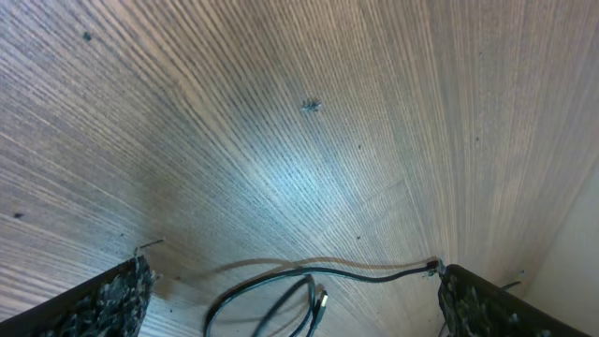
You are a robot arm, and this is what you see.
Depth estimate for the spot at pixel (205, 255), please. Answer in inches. 8.3
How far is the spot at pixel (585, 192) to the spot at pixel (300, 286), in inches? 19.3
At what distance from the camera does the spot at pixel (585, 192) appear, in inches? 18.7
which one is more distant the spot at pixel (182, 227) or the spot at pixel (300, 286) spot at pixel (300, 286)
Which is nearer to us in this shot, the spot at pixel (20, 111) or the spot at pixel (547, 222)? spot at pixel (20, 111)
